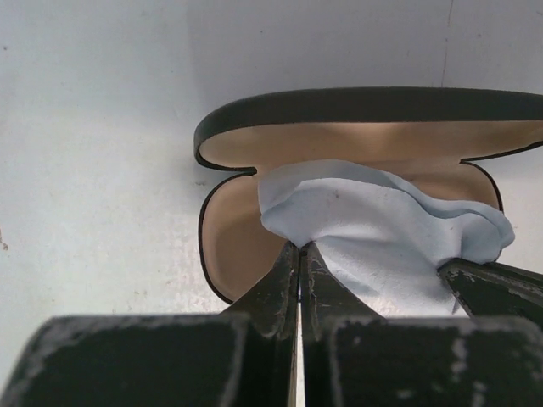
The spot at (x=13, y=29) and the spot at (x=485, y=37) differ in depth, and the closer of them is the spot at (x=13, y=29).
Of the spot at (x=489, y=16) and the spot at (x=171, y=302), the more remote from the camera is the spot at (x=171, y=302).
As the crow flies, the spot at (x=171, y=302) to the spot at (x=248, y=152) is ten centimetres.
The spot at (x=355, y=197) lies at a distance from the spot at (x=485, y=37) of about ten centimetres.
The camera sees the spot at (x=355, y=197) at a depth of fifteen centimetres.
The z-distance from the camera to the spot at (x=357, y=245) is sixteen centimetres.
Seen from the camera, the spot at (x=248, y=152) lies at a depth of fourteen centimetres.
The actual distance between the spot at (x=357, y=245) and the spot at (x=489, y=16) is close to twelve centimetres.
